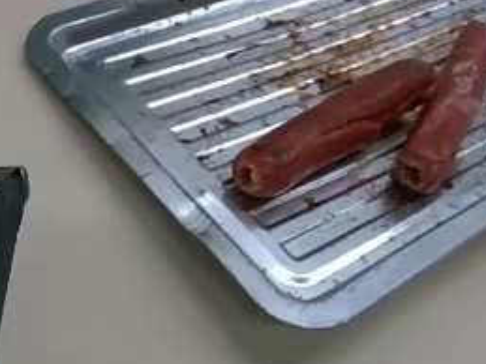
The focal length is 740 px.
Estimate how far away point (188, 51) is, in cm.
25.0
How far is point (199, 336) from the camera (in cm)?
17.6
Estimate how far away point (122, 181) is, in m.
0.206
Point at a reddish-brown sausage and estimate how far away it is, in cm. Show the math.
Pixel: (359, 113)
Endpoints: (321, 103), (351, 153)
Size in pixels = √((351 - 321)² + (153 - 103)²) = 58 px
Physical size ≈ 1.8 cm
Depth = focal length × physical size / size in pixels = 740 × 1.8 / 58 = 23.0 cm
